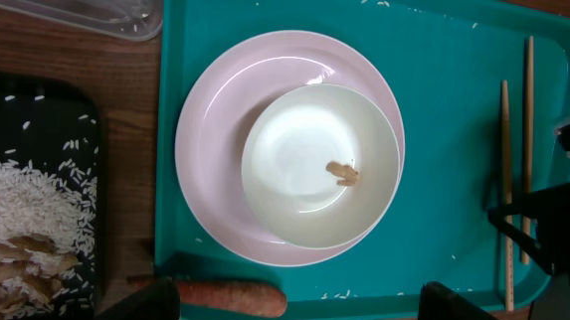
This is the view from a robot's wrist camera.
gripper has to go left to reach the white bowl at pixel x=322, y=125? no
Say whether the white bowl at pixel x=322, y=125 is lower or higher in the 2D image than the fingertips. In the 2D image, the white bowl at pixel x=322, y=125 appears higher than the fingertips.
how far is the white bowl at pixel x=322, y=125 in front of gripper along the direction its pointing 0.193 m or so.
